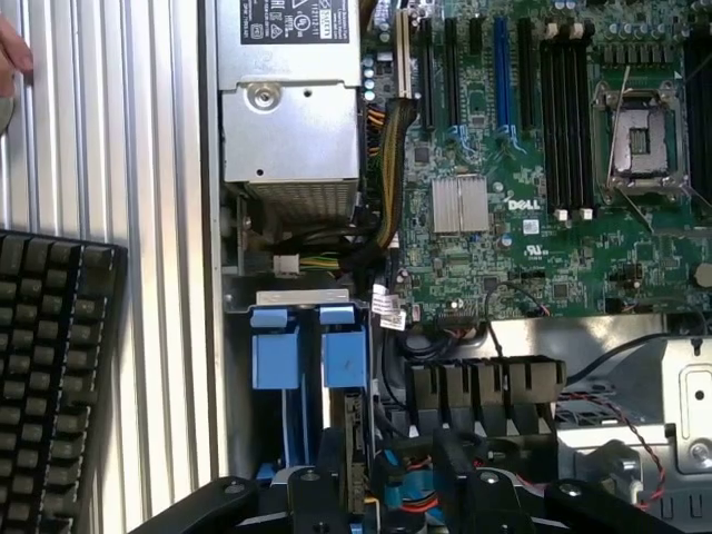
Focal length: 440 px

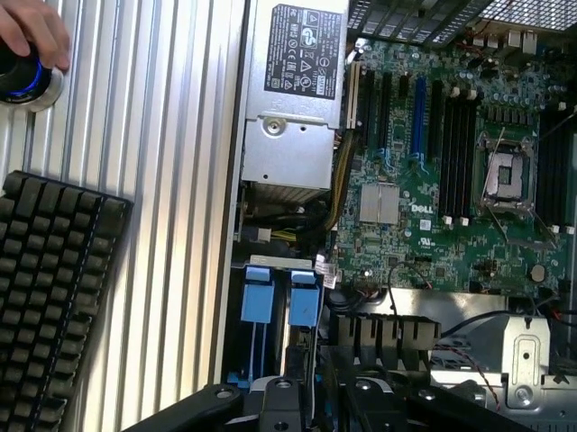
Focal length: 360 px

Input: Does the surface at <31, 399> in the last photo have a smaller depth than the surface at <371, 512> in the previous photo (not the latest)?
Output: no
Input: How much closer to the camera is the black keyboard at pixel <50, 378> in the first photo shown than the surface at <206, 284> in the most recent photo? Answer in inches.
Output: 3.2 in
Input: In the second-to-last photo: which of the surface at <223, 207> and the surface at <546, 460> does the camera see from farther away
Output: the surface at <546, 460>
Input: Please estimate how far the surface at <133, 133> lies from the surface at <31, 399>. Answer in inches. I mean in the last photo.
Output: 11.4 in
